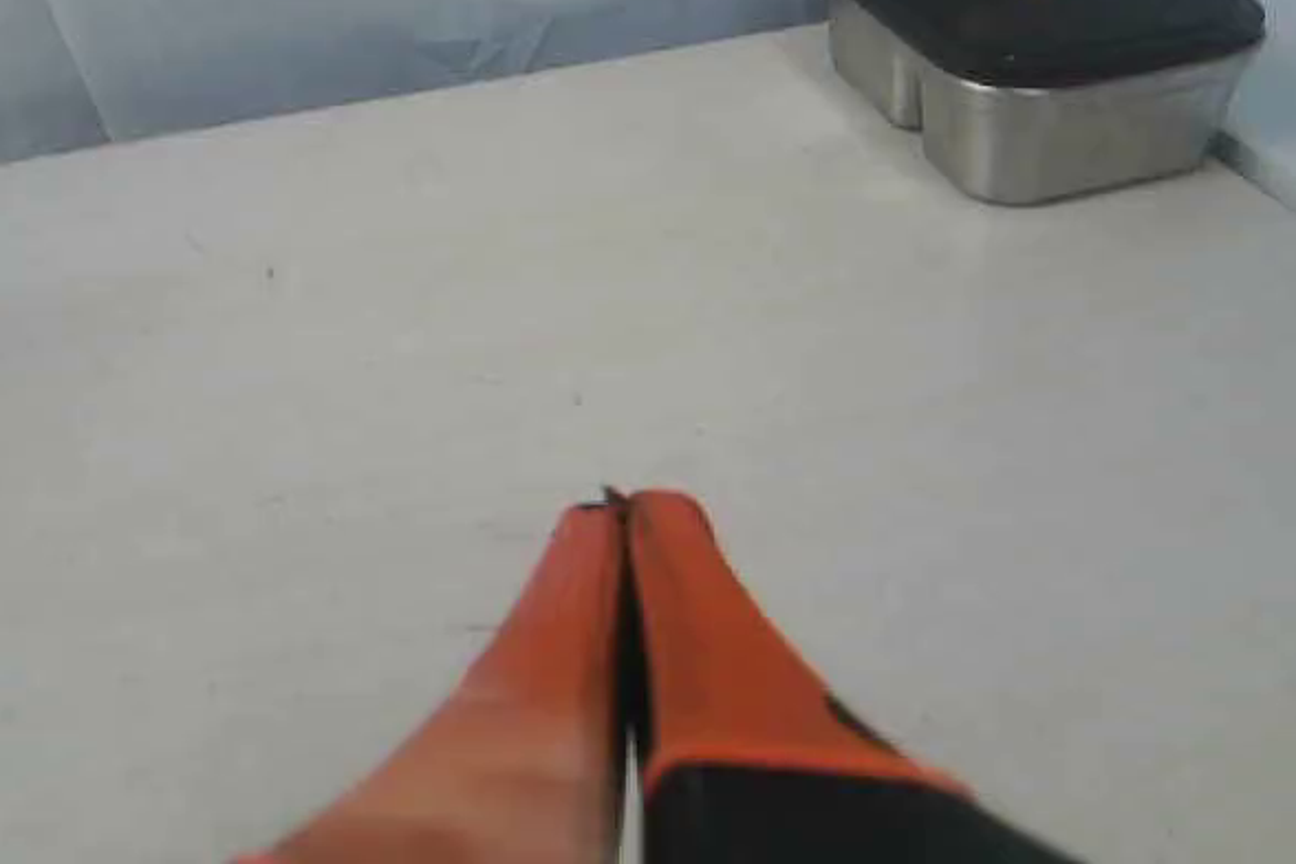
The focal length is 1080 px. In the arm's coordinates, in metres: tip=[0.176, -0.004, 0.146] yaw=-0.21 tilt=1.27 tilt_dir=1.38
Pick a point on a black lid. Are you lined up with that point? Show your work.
Black lid: pixel (1034, 38)
Spot straight below the gripper: below the image
Offset right in the image ≈ 0.169 m
Offset up in the image ≈ 0.353 m
Image right, in the arm's axes = (cos(yaw), sin(yaw)) = (cos(-0.21), sin(-0.21)) = (0.978, -0.208)
Image up, in the arm's axes = (-sin(yaw), cos(yaw)) = (0.208, 0.978)
Move = offset right * image right + offset up * image up = 0.169 * (0.978, -0.208) + 0.353 * (0.208, 0.978) = (0.239, 0.310) m
Goal = tip + move = (0.176, -0.004) + (0.239, 0.310) = (0.415, 0.306) m
Distance to move = sqrt(0.239^2 + 0.310^2) = 0.391 m
Lined up (within 0.02 m)? 0.391 >= 0.02, so no
